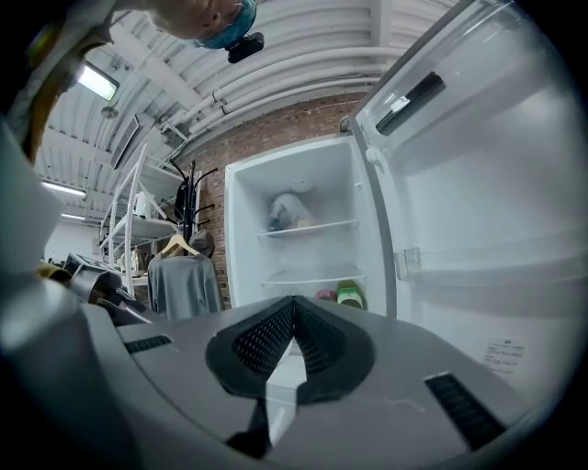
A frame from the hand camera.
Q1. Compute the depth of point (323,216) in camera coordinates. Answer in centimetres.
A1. About 76.9 cm

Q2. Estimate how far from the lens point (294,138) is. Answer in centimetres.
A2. About 102.9 cm

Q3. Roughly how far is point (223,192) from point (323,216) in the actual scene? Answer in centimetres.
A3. About 94.2 cm

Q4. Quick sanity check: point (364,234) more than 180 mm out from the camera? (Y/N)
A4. Y

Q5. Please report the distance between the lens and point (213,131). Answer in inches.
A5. About 49.8 in

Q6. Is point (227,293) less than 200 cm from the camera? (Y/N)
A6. Y

